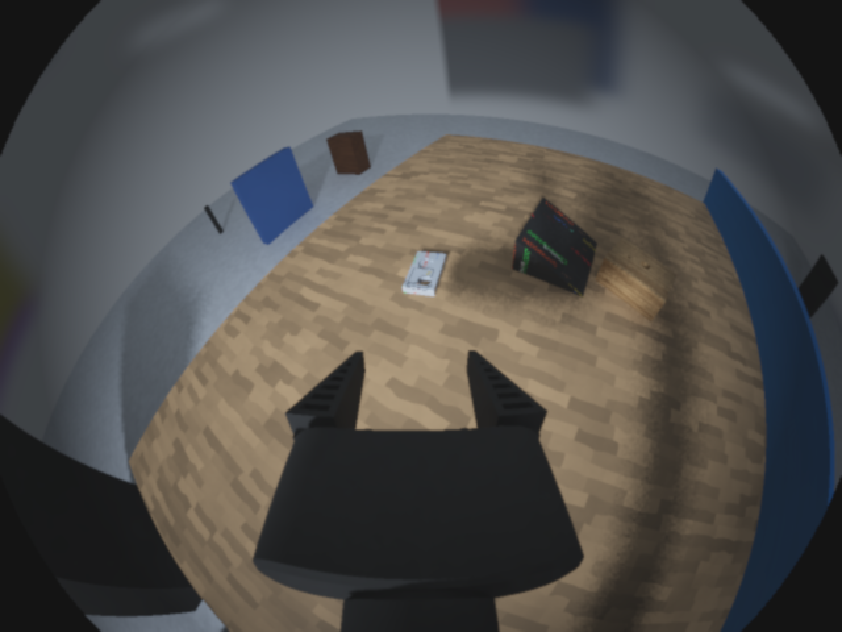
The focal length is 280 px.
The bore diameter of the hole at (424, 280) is 17 millimetres.
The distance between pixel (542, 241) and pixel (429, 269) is 143 millimetres.
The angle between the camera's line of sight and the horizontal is 52°.
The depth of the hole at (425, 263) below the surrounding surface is 3 millimetres.
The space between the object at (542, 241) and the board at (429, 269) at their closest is 84 millimetres.
